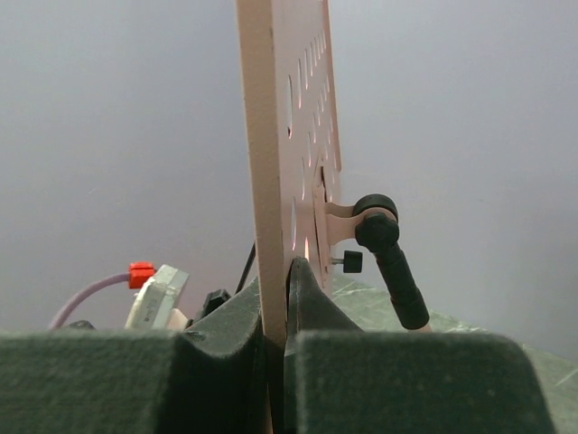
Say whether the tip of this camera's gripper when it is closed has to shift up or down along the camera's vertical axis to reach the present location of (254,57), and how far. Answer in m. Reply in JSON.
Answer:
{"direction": "up", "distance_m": 0.054}

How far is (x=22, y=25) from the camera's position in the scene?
0.639 meters

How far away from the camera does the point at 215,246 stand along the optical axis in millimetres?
916

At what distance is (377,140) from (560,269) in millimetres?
386

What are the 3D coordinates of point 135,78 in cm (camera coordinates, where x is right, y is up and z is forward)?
(-29.1, 26.4, 75.4)

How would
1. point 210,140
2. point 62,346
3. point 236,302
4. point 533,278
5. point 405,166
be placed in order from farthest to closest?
point 210,140 → point 405,166 → point 533,278 → point 236,302 → point 62,346

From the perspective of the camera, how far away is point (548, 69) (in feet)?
1.655

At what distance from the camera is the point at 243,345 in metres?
0.070

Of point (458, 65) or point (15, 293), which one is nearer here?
point (458, 65)

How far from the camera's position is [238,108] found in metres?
0.899

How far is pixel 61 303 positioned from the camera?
28.95 inches

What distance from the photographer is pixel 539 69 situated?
0.513 metres

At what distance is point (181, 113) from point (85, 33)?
212mm

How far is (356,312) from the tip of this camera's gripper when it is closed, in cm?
80.8

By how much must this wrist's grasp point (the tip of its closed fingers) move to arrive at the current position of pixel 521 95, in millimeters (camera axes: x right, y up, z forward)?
(332, 191, 393)

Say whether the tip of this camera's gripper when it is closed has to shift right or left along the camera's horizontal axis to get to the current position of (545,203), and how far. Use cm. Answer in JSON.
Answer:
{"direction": "right", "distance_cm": 38.9}

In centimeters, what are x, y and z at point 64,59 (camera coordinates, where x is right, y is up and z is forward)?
(-38.5, 27.1, 68.0)

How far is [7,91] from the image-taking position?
2.109ft

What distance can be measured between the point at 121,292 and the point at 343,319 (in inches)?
31.66

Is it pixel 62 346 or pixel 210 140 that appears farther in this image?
pixel 210 140

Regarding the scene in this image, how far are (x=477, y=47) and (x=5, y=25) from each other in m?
0.729

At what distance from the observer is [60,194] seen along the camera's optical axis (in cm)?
70.9

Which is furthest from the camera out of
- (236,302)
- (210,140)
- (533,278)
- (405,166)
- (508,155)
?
(210,140)

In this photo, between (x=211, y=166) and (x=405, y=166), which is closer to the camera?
(x=405, y=166)

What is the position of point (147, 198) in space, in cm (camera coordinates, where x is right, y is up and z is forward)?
(-28.5, 3.7, 80.2)

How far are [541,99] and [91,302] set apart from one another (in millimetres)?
836

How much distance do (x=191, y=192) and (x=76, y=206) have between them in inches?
8.85
